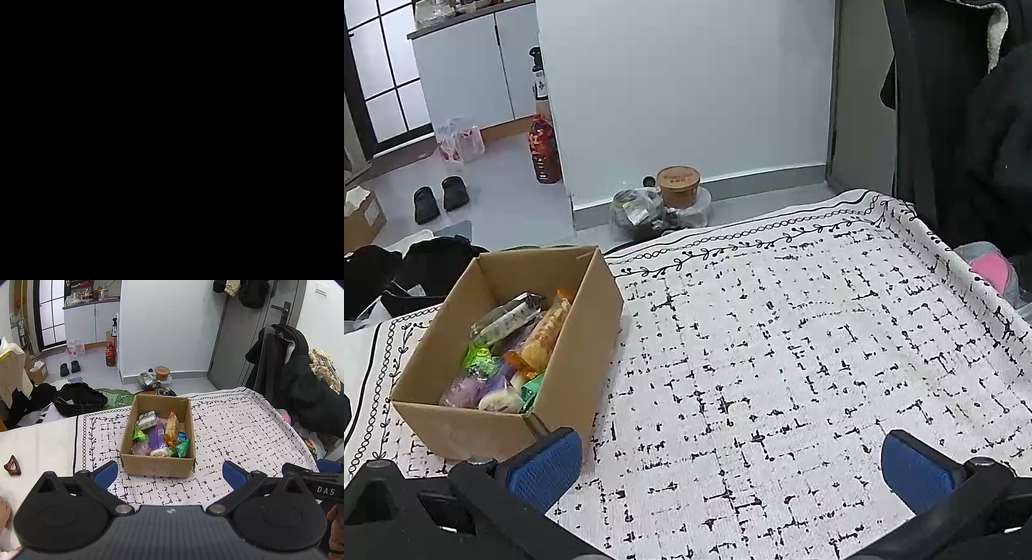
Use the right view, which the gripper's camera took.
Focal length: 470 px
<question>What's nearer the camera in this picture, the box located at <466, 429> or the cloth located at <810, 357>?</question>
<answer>the box</answer>
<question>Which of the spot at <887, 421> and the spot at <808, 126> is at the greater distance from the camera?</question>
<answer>the spot at <808, 126></answer>
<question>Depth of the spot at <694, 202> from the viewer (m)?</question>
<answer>1.47 m</answer>
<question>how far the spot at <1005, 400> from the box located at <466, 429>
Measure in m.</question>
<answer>0.47 m</answer>
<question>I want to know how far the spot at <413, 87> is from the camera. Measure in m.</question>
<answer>2.51 m</answer>
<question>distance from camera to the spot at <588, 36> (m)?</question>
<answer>1.24 m</answer>
